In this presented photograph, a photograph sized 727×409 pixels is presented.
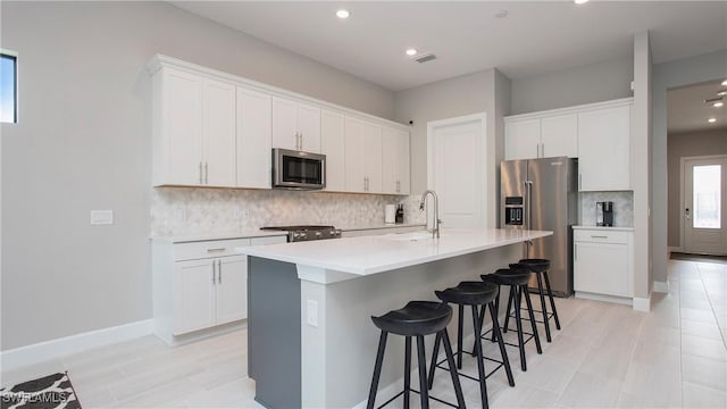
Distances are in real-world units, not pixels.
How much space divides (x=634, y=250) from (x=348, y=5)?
4.01 m

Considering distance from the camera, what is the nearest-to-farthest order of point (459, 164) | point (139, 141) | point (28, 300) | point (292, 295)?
point (292, 295) → point (28, 300) → point (139, 141) → point (459, 164)

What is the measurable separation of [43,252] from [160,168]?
3.35ft

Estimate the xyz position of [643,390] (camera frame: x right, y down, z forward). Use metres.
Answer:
(1.72, 1.14, 2.31)

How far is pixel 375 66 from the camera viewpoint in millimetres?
5102

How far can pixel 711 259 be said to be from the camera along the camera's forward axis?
7.82m

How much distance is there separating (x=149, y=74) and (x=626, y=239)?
5.25 meters

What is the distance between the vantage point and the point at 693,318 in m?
3.75

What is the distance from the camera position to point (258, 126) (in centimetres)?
384

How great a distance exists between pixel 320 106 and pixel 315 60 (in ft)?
2.68

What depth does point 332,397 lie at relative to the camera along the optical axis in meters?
1.82

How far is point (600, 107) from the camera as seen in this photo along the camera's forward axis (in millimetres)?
4605

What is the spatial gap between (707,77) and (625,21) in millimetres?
1728

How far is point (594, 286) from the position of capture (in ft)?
14.8

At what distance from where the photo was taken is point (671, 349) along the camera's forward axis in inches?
117

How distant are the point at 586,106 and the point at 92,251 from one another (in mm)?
5489

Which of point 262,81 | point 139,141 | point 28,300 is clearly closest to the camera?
point 28,300

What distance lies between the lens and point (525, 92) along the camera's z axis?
5.53 m

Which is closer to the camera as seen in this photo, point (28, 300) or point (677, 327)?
point (28, 300)

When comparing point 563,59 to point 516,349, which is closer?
point 516,349

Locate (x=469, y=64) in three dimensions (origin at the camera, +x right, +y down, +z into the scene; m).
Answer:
(1.41, -1.86, 4.98)

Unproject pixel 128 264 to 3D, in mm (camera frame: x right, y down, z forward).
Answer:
(-2024, 515, 3240)
